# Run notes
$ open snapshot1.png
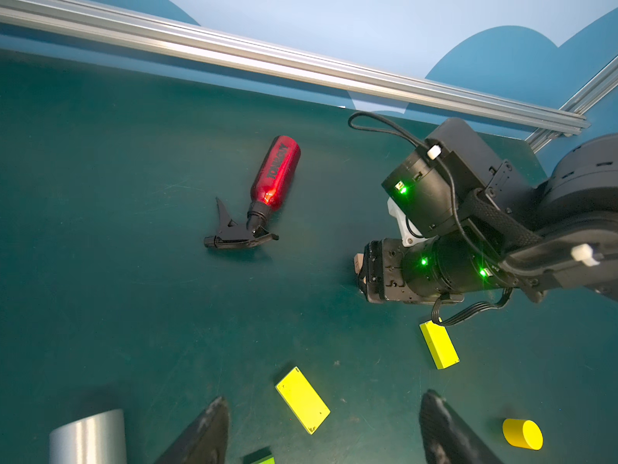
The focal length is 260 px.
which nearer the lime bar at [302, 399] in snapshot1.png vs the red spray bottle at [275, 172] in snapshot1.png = the lime bar
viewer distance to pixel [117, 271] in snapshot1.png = 0.307 metres
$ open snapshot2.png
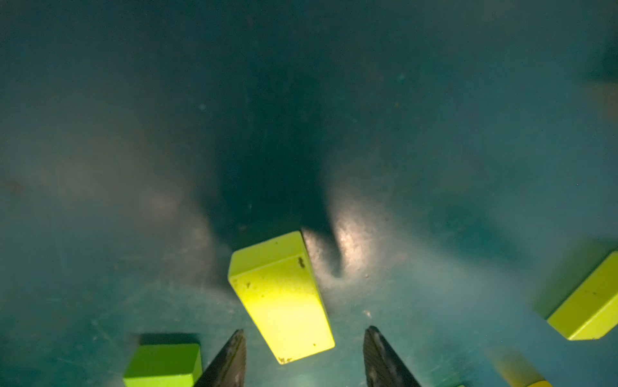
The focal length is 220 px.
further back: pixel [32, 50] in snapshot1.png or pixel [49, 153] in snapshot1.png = pixel [32, 50] in snapshot1.png
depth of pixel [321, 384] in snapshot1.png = 0.297 metres
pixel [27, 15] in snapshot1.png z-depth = 0.355 metres
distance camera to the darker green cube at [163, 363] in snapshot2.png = 0.106 metres
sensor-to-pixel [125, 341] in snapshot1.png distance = 0.276 metres
